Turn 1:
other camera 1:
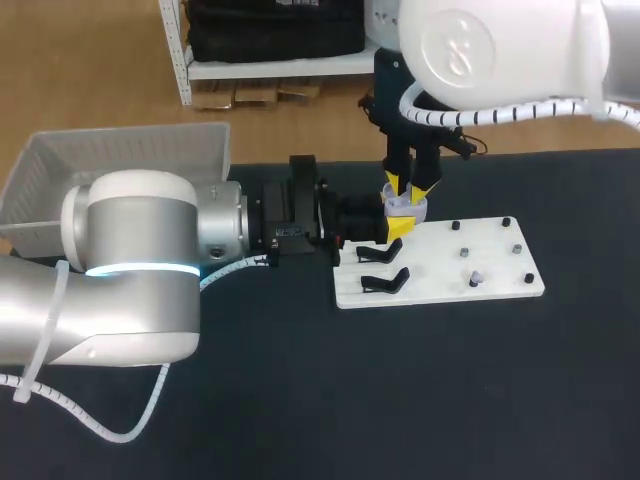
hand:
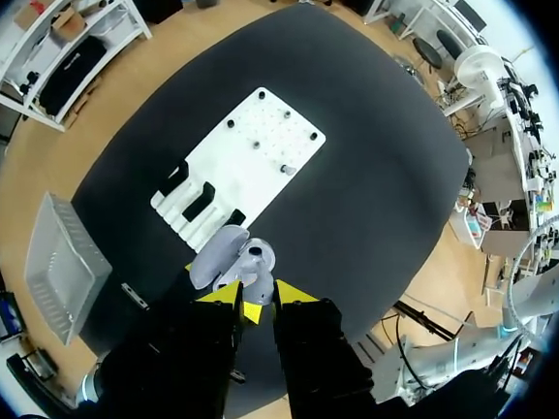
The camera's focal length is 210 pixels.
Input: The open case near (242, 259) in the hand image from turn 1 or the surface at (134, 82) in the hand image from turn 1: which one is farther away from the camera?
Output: the surface at (134, 82) in the hand image from turn 1
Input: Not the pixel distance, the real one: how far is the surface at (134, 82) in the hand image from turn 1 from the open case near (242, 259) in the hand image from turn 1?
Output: 1688mm
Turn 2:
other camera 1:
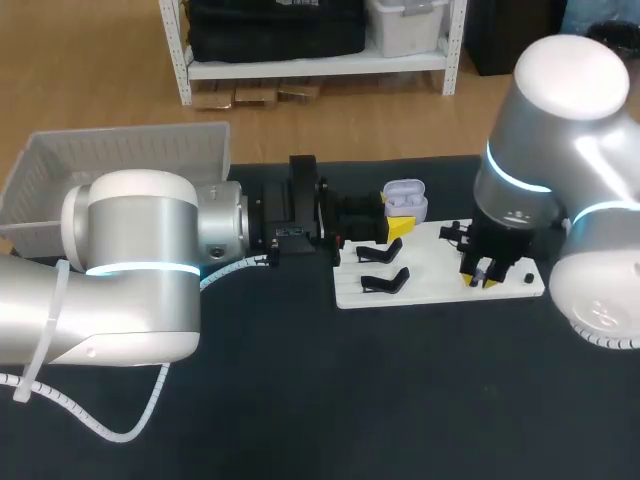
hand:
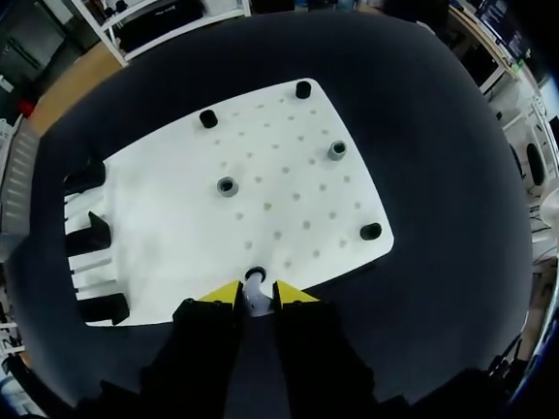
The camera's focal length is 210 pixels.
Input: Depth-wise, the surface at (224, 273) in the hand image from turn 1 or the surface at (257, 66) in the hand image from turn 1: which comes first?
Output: the surface at (224, 273) in the hand image from turn 1
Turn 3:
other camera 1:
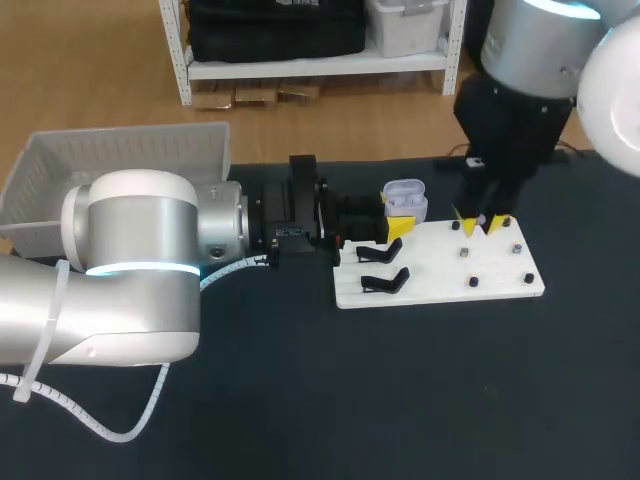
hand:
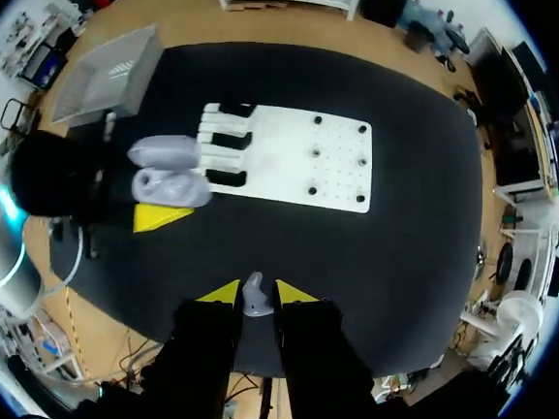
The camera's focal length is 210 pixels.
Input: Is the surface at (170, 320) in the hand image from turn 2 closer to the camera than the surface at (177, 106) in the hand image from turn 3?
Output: yes
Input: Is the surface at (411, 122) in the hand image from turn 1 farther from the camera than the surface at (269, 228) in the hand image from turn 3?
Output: yes
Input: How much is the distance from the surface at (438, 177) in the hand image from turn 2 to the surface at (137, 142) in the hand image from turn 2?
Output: 282mm
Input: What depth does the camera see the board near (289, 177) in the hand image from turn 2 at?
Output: 141mm
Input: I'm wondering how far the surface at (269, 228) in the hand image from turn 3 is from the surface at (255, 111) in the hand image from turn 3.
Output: 197mm
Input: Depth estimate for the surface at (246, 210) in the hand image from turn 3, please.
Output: 317mm
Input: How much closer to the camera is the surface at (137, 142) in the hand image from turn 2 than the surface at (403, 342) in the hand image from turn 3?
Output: 163mm
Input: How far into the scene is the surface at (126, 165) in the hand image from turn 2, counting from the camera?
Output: 143mm
